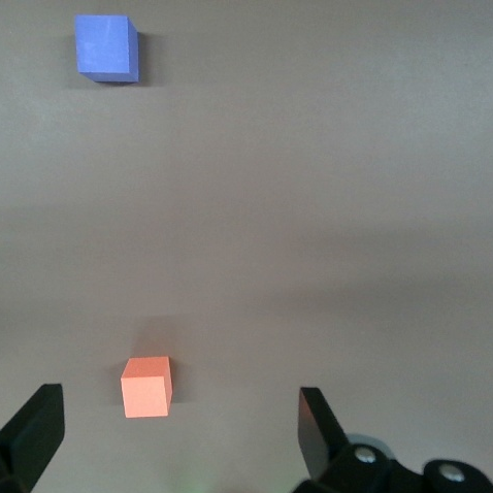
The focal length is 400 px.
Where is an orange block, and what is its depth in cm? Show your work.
Position in the image: (148, 375)
Opposite edges: (145, 357), (147, 415)
Size in pixels = sqrt((147 - 145)^2 + (415 - 357)^2) = 58 px
True size ≈ 8.2 cm
Distance = focal length * true size / size in pixels = 400 * 8.2 / 58 = 56.6 cm
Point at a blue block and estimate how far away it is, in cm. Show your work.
Position in the image: (106, 38)
Opposite edges: (76, 48), (137, 48)
Size in pixels = 137 - 76 = 61 px
True size ≈ 6.9 cm
Distance = focal length * true size / size in pixels = 400 * 6.9 / 61 = 45.2 cm
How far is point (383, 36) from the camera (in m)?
0.50
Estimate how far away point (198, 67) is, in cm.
50.9
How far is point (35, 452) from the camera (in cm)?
12.7
